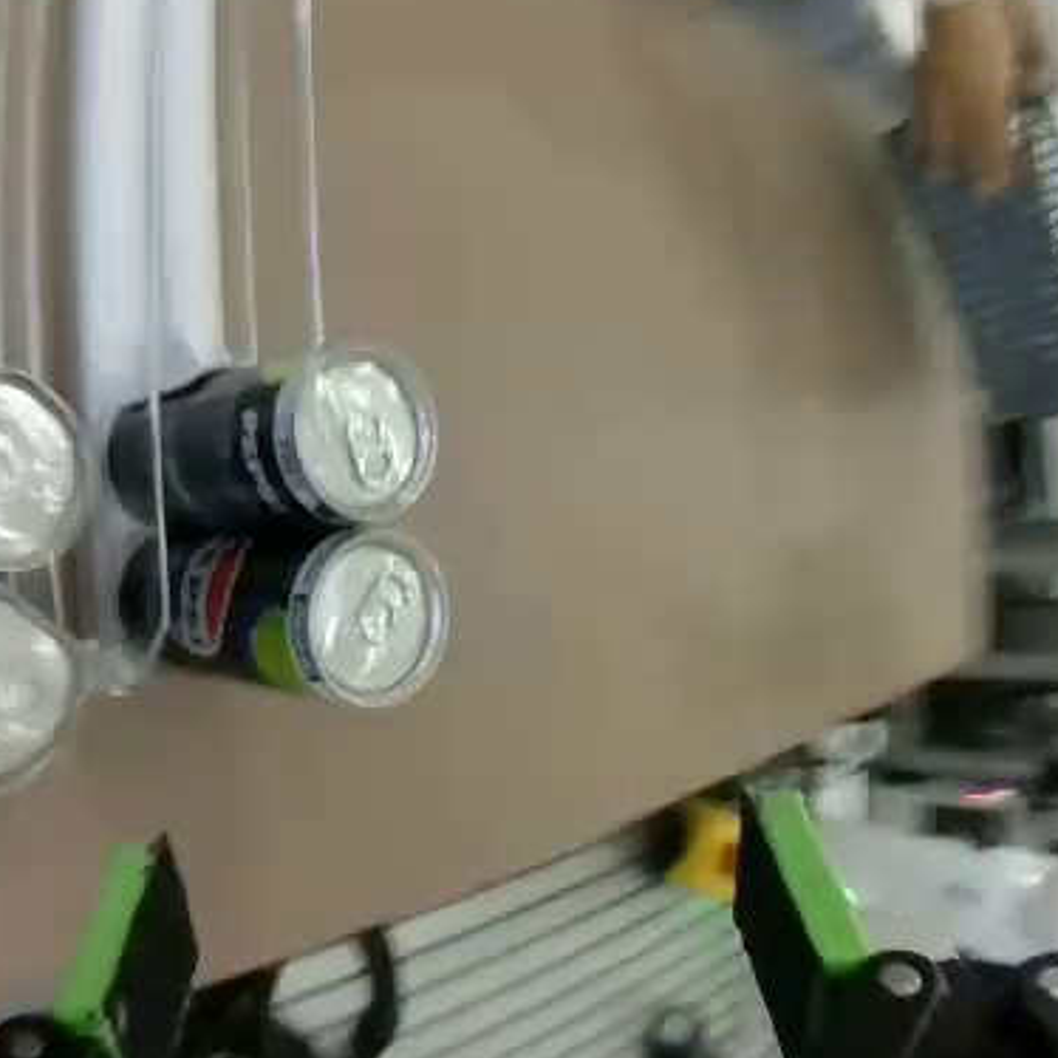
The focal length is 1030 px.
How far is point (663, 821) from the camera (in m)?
0.855
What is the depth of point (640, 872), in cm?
83.5
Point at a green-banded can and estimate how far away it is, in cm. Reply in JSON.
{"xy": [338, 618], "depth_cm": 30.4}
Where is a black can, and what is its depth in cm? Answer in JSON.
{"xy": [323, 445], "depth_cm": 30.0}
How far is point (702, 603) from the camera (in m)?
0.669
